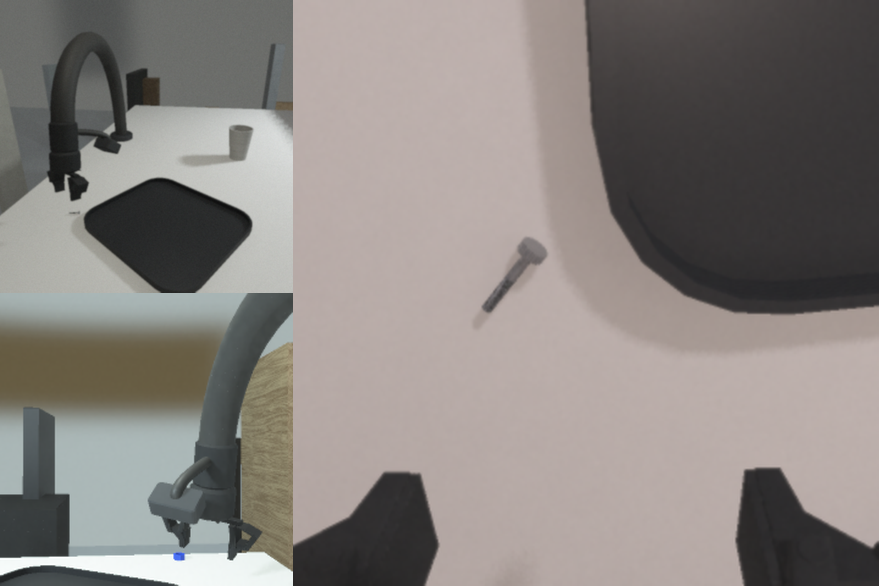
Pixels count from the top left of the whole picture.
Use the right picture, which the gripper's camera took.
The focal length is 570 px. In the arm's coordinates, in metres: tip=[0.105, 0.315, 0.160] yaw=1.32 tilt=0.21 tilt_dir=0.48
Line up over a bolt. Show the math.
Bolt: at (529, 254)
Where the gripper would land: (569, 315)
Error right in the picture ~ -0.009 m
Error up in the picture ~ 0.026 m
Picture right, in the arm's axes = (cos(yaw), sin(yaw)) = (cos(1.32), sin(1.32)) = (0.248, 0.969)
Picture up, in the arm's axes = (-sin(yaw), cos(yaw)) = (-0.969, 0.248)
Move = error right * picture right + error up * picture up = -0.009 * (0.248, 0.969) + 0.026 * (-0.969, 0.248) = (-0.027, -0.002) m
Goal = tip + move = (0.105, 0.315) + (-0.027, -0.002) = (0.078, 0.313) m
Length of the move = sqrt((-0.027)**2 + (-0.002)**2) = 0.027 m
Already lined up (within 0.02 m)? 0.027 >= 0.02, so no
